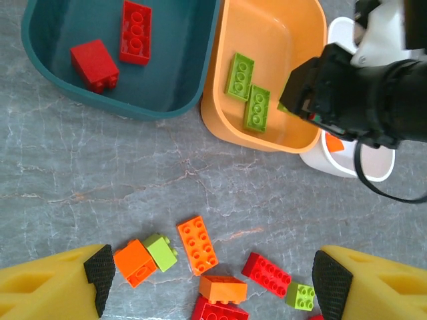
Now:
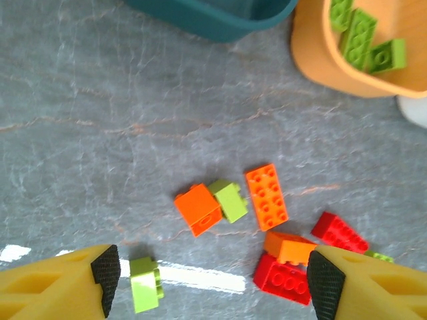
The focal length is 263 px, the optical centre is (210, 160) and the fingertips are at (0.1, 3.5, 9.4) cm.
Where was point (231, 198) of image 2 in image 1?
[162, 250]
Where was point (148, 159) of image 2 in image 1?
[89, 222]
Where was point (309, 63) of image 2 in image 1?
[219, 133]
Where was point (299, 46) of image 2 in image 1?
[208, 122]
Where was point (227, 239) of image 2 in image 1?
[165, 287]
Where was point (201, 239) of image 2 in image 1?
[140, 289]
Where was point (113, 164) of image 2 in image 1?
[56, 229]
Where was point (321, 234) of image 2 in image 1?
[249, 273]
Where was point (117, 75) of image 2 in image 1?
[60, 153]
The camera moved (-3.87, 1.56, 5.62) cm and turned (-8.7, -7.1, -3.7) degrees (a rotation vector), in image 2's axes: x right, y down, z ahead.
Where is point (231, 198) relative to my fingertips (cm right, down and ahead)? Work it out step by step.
In image 1: (162, 250)
Lens distortion: small
Corrected for the turn = (162, 250) rotated by (8.7, 7.1, 3.7) degrees = (192, 204)
Parallax in x = 192 - 231 = -39 px
Pixels from centre = 192 - 210 = -18 px
Depth = (focal length × move right - pixels from centre × move ahead) / parallax = (263 × (-3.87) - (-18) × 5.62) / (-39) = (-1017.81 - (-101.16)) / (-39) = -916.65 / (-39) = 23.5 cm
Right of the camera = (x - centre x) × depth / focal length = (231 - 210) × 23.5 / 263 = 1.9 cm
Down from the camera = (y - centre y) × depth / focal length = (198 - 160) × 23.5 / 263 = 3.4 cm
From the fingertips = (right, down, depth) - fingertips = (1.9, 3.4, 23.5) - (0.1, 3.5, 9.4) = (1.8, -0.1, 14.1) cm
Between the fingers? no
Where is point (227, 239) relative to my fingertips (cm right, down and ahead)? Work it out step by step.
In image 1: (165, 287)
Lens distortion: small
Corrected for the turn = (165, 287) rotated by (8.7, 7.1, 3.7) degrees = (193, 237)
Parallax in x = 193 - 227 = -34 px
Pixels from centre = 193 - 210 = -17 px
Depth = (focal length × move right - pixels from centre × move ahead) / parallax = (263 × (-3.87) - (-17) × 5.62) / (-34) = (-1017.81 - (-95.54)) / (-34) = -922.27 / (-34) = 27.1 cm
Right of the camera = (x - centre x) × depth / focal length = (227 - 210) × 27.1 / 263 = 1.8 cm
Down from the camera = (y - centre y) × depth / focal length = (239 - 160) × 27.1 / 263 = 8.1 cm
From the fingertips = (right, down, depth) - fingertips = (1.8, 8.1, 27.1) - (0.1, 3.5, 9.4) = (1.7, 4.6, 17.7) cm
Between the fingers? no
